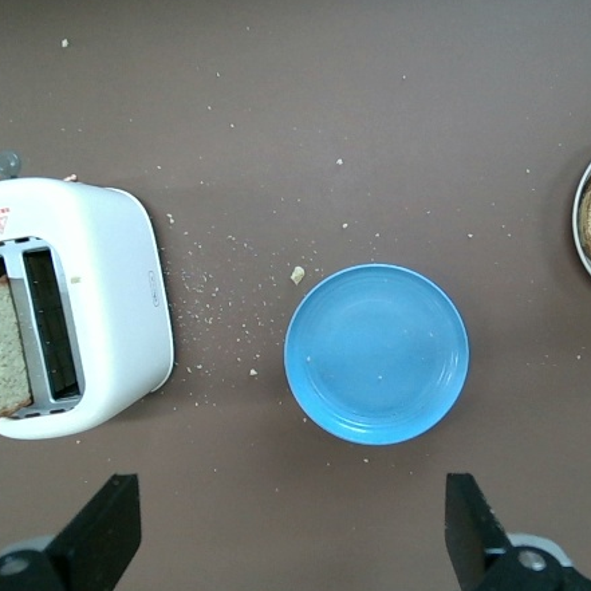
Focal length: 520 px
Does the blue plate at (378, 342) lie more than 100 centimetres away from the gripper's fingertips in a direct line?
no

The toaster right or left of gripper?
left

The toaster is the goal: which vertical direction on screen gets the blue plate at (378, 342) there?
up

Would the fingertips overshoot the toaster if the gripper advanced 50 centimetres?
yes

